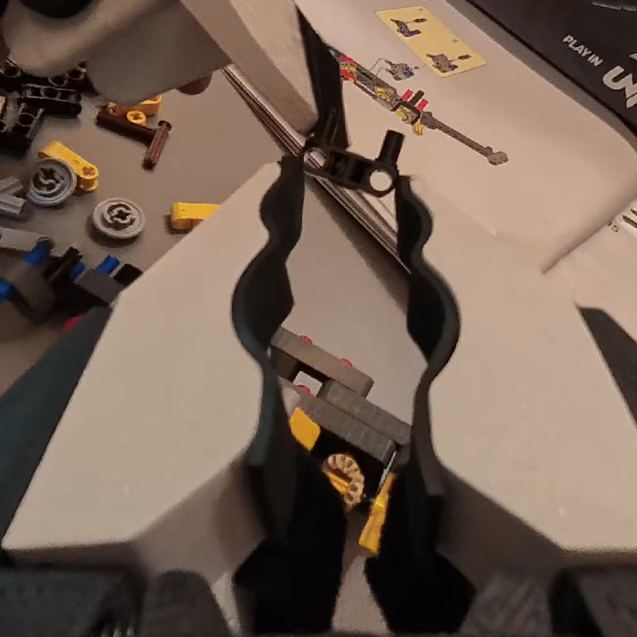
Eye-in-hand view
Along the viewing axis, the surface at (x=618, y=284) lies beyond the surface at (x=601, y=392) by 0.245 m.
Looking through the camera, the surface at (x=129, y=572) is about 0.067 m away.
The camera's distance to the surface at (x=62, y=140) comes out to 0.256 m.
Between the surface at (x=601, y=392) and the surface at (x=129, y=572), the distance is 0.057 m.
The surface at (x=203, y=57) sits 0.168 m from the camera.
A string stretched from the surface at (x=203, y=57) to the surface at (x=62, y=140) would measure 0.113 m.
